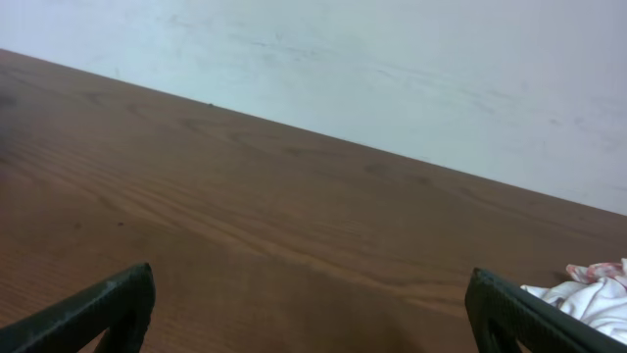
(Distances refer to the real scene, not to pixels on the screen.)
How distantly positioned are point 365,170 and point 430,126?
150 millimetres

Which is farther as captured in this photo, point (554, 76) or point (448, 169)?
point (448, 169)

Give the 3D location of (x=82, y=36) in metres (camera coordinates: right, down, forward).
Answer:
(-0.457, -0.277, 0.631)

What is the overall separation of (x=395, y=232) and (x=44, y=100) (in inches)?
23.66

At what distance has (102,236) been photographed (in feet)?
1.010

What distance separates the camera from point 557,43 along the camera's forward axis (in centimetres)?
46.9

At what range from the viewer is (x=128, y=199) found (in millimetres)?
360

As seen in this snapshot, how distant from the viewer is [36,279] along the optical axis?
25.7 cm

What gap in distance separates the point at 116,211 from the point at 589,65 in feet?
2.211

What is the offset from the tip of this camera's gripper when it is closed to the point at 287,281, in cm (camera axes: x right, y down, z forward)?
(-2.2, 6.7, 20.9)

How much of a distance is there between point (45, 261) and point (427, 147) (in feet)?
1.830

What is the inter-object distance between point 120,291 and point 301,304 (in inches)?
8.95

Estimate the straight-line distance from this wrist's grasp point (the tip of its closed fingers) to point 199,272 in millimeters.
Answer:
231

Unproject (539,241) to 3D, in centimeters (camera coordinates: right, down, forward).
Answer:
(32.2, 9.4, 44.3)

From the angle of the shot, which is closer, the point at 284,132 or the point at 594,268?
the point at 594,268

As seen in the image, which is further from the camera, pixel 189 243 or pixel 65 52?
pixel 65 52

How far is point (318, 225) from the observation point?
0.385 m

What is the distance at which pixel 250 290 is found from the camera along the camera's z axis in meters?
0.287

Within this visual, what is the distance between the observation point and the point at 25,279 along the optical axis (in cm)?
25.6

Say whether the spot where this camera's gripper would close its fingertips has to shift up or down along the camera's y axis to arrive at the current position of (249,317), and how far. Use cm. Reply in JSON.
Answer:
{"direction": "down", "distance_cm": 8.4}

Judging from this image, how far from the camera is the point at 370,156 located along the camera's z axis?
22.63 inches

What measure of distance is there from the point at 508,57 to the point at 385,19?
20.0 cm

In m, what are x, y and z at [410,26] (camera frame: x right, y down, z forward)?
(0.158, -0.233, 0.498)

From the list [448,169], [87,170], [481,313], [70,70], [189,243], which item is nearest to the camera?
[481,313]

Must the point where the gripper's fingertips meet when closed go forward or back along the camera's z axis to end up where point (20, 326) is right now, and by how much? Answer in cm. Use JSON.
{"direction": "back", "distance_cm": 3.5}

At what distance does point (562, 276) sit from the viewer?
38.9 cm

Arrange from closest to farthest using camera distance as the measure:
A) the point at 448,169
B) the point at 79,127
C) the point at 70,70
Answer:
the point at 79,127
the point at 448,169
the point at 70,70
